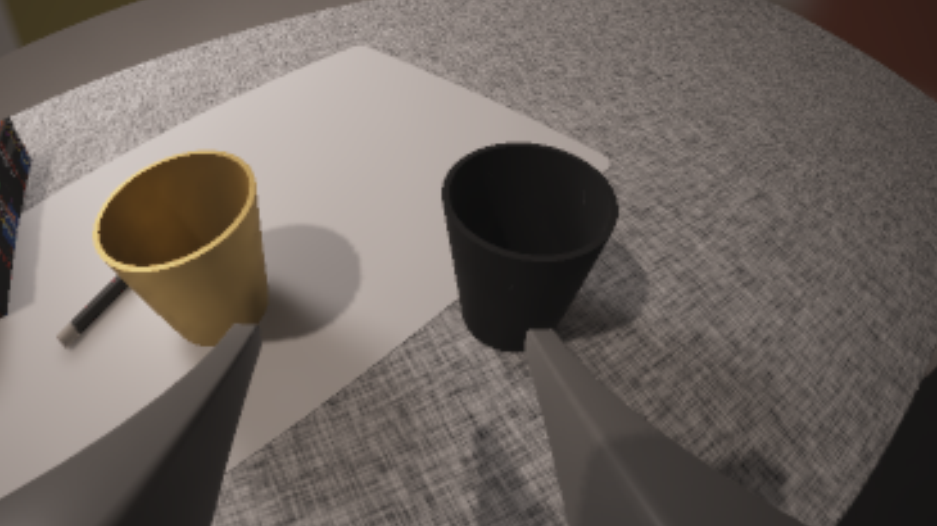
the cup near (524, 219) from gripper fingertips: 150mm
left-right and up-down from the gripper's centerline to the point at (404, 121): Right by 6mm and up by 2mm
the pencil near (91, 311) along-axis distance ahead of gripper: 123mm
nearest fingertip candidate the cup near (180, 224) vs the point at (445, 327): The point at (445, 327)
fingertip-to-point at (335, 260) distance: 177mm
